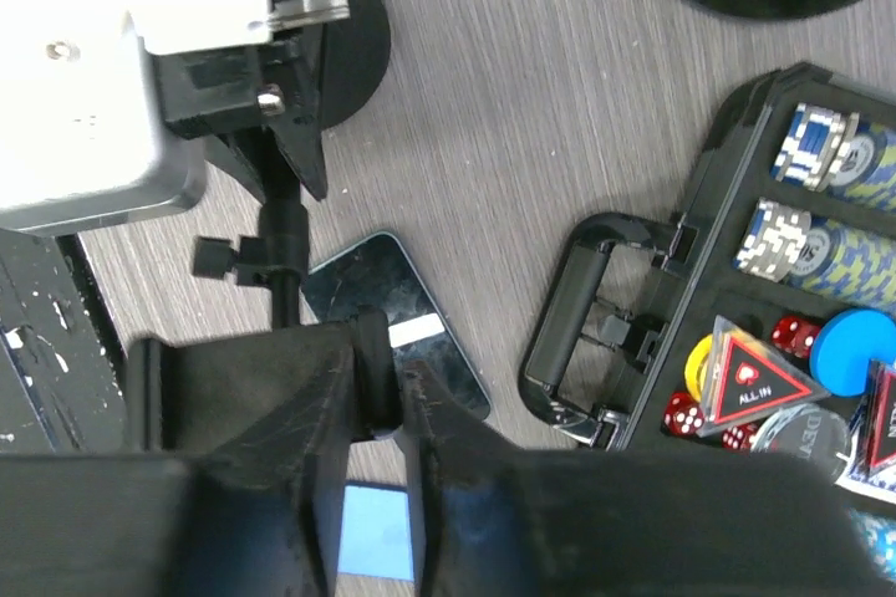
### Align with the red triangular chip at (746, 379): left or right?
right

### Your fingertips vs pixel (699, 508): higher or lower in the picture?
higher

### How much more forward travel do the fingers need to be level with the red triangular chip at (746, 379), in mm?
79 mm

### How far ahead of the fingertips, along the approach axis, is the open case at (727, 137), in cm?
18.4 cm

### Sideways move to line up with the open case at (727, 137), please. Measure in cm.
right: 19.7 cm

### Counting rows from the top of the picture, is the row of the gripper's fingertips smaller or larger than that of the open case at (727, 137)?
larger

